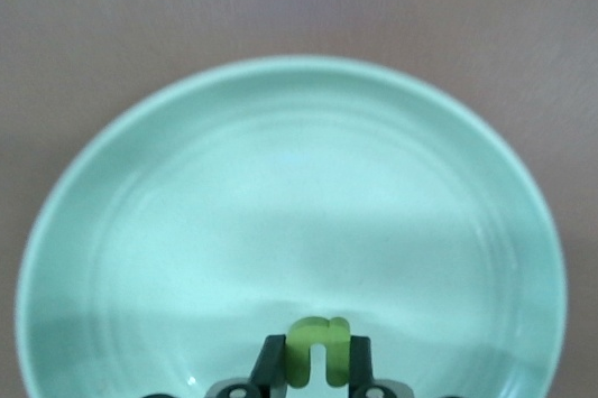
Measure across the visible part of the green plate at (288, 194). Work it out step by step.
True size ≈ 18.4 cm
Edge pixels: (24, 252), (558, 243)
Size in the image = sqrt((558 - 24)^2 + (252 - 243)^2) = 534 px
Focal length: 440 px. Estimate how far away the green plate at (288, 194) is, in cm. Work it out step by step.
Depth = focal length * true size / size in the image = 440 * 18.4 / 534 = 15.2 cm
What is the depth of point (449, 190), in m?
0.17
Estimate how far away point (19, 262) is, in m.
0.17
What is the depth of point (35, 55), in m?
0.15
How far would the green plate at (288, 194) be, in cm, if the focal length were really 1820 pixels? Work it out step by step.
Depth = focal length * true size / size in the image = 1820 * 18.4 / 534 = 62.7 cm
